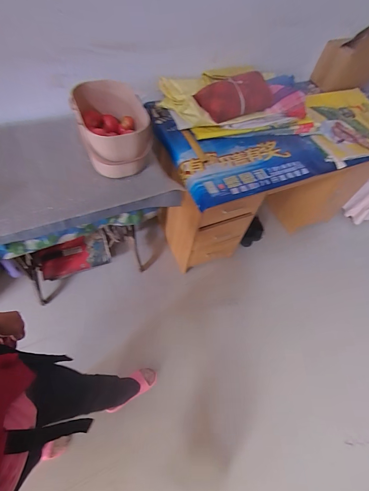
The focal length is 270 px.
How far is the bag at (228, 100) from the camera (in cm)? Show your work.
Edge pixels: (200, 107), (270, 88)
Physical size ≈ 28.8 cm
Size in pixels = sqrt((270 - 200)^2 + (107 - 88)^2) = 73 px
Distance from the camera = focal length * physical size / size in pixels = 270 * 28.8 / 73 = 106.5 cm
